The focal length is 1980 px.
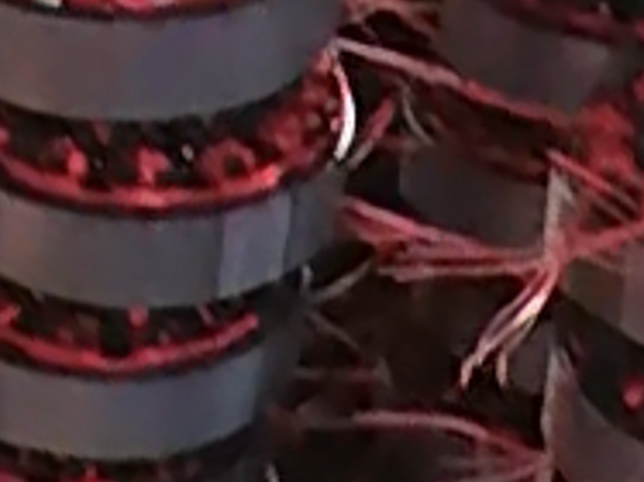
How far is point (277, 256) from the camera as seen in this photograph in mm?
395

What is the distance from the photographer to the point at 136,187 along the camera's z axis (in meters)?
0.379

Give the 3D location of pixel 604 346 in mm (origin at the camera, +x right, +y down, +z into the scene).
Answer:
(57, 21, 404)

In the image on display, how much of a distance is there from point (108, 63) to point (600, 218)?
98 millimetres

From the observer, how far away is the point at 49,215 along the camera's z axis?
1.264ft

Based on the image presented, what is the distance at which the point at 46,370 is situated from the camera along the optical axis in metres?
0.397

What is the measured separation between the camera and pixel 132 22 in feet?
1.181

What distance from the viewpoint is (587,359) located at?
1.336ft

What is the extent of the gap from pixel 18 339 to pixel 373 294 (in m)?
0.151

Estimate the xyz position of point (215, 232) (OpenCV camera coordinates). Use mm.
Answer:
(-21, -2, 384)

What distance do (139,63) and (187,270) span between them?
0.046 metres

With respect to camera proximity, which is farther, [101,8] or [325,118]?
[325,118]

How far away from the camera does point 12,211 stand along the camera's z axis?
39.4 centimetres

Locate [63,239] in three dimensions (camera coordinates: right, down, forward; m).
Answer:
(-0.051, 0.000, 0.388)

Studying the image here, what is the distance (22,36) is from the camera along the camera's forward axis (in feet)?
1.197

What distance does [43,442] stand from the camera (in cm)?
41.0

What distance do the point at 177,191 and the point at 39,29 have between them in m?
0.042

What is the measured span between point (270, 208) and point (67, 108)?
4.4 cm

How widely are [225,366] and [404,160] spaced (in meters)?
0.109
